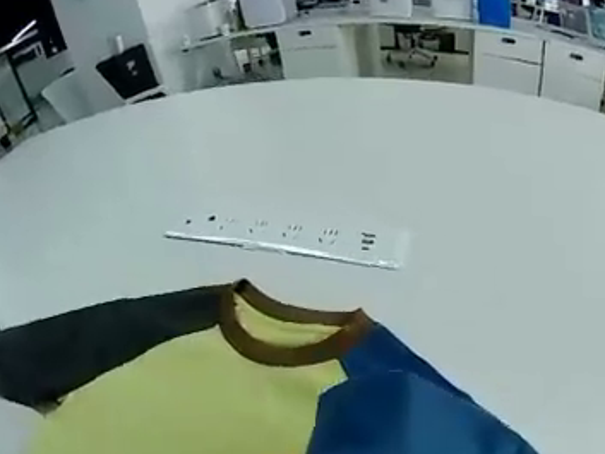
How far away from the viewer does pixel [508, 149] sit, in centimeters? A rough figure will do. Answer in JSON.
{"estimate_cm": 49}
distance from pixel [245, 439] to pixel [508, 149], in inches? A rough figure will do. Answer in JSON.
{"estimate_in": 21}
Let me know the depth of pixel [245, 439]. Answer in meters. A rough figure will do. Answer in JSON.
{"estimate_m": 0.22}
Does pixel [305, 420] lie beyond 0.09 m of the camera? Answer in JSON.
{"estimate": true}
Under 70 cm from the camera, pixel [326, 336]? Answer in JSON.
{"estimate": true}
